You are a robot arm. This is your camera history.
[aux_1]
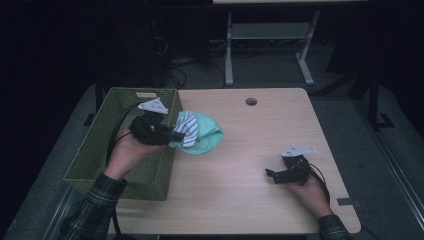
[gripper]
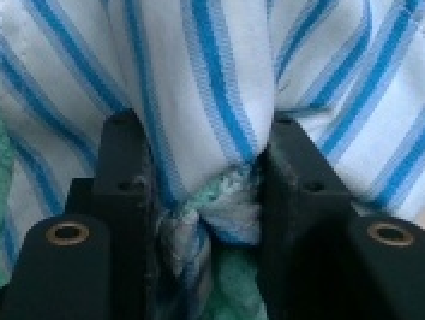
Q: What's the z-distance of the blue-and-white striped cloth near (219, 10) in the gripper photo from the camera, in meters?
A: ~0.082 metres
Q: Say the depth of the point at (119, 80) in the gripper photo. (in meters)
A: ~0.101 metres
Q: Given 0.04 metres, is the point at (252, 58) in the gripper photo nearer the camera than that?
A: no
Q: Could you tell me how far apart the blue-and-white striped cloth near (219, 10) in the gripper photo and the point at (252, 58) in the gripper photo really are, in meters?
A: ~0.009 metres
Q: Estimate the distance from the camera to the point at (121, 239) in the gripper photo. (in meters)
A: ~0.076 metres
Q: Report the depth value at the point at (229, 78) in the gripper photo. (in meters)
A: ~0.083 metres
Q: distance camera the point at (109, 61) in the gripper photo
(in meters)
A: ~0.099 metres
